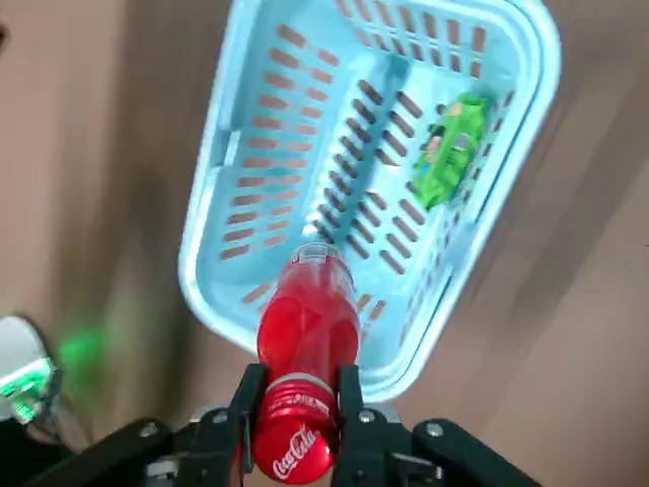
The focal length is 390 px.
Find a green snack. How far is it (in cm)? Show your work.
Position in the image: (451, 142)
Opposite edges: (422, 204), (479, 95)
Apparent size = √((479 - 422)² + (204 - 95)²) = 123 px
Actual size ≈ 11.5 cm
Depth = focal length × actual size / apparent size = 390 × 11.5 / 123 = 36.5 cm
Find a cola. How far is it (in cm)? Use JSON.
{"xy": [305, 325], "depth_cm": 16.3}
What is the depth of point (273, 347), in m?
0.156
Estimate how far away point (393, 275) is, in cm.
47.9
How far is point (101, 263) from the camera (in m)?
0.669
